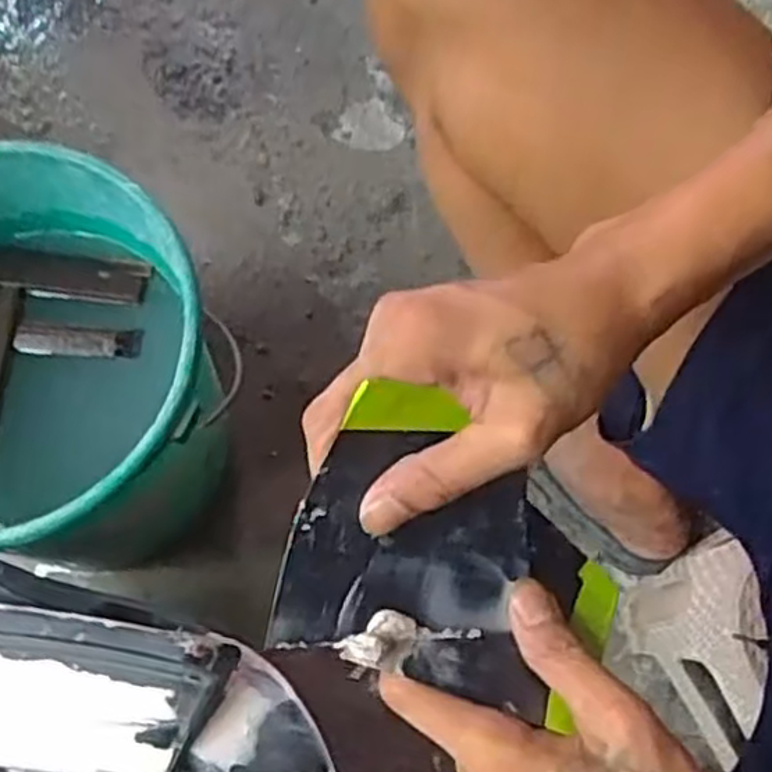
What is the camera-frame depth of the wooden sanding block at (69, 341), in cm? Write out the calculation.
Opposite edges: (13, 338), (141, 344)
Real size parallel to the image plane: about 9.6 cm
Apparent size = sqrt((141 - 13)^2 + (344 - 338)^2) = 128 px
Focal length: about 900 px
Distance from the camera = focal length * real size / apparent size = 900 * 9.6 / 128 = 67.5 cm
